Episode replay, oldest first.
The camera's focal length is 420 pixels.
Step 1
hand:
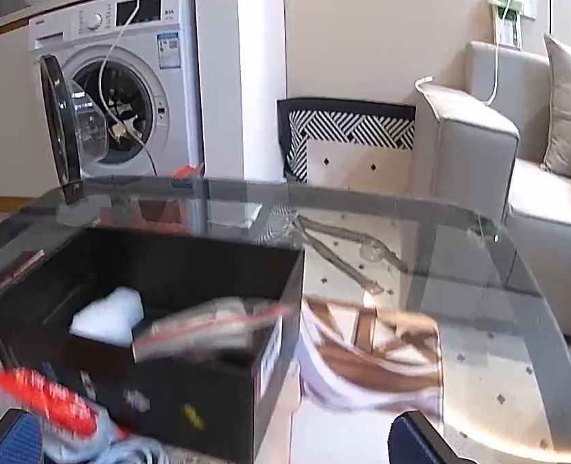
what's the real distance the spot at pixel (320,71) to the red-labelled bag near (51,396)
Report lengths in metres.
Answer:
1.613 meters.
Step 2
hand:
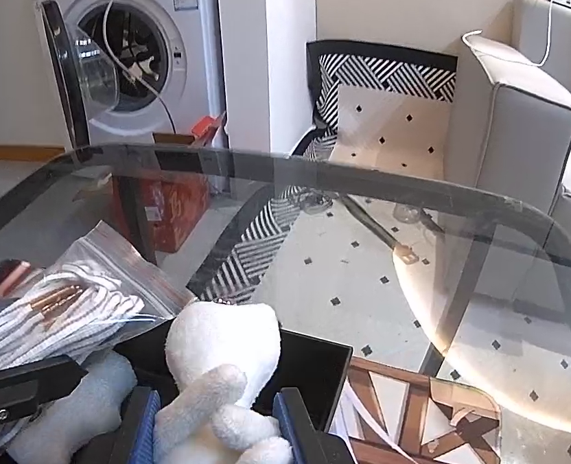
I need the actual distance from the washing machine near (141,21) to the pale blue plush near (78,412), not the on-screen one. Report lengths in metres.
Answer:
1.118 meters.
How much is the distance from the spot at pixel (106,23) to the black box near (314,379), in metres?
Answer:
1.199 meters.
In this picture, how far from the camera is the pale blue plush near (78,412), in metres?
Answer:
0.158 meters.
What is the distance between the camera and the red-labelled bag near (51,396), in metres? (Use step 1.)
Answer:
0.166 meters.
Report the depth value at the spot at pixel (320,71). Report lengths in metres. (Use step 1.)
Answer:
1.589 meters.
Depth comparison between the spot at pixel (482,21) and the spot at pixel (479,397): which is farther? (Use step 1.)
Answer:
The spot at pixel (482,21).
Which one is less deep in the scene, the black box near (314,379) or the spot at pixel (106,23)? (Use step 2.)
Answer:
The black box near (314,379).
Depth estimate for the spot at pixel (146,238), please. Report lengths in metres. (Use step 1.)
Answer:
0.294 meters.
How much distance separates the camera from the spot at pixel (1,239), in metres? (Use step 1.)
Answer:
0.455 meters.
